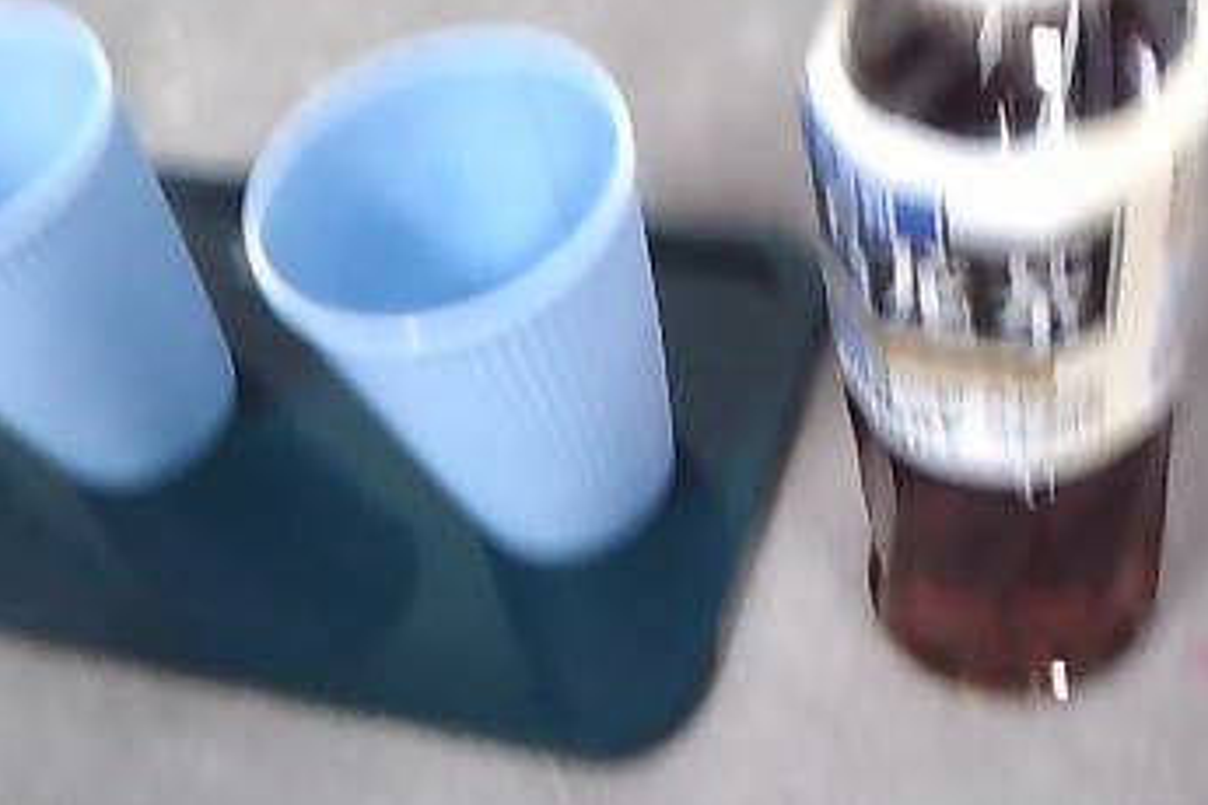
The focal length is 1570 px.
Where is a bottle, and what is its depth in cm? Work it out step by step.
Pixel: (1010, 75)
Edge pixels: (813, 175), (1192, 225)
Apparent size = sqrt((1192 - 813)^2 + (225 - 175)^2) = 382 px
True size ≈ 5.6 cm
Depth = focal length * true size / apparent size = 1570 * 5.6 / 382 = 23.0 cm
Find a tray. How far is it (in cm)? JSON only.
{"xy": [302, 565], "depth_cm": 40.9}
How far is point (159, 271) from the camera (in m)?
0.394
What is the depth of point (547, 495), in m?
0.366
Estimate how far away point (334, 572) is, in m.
0.406
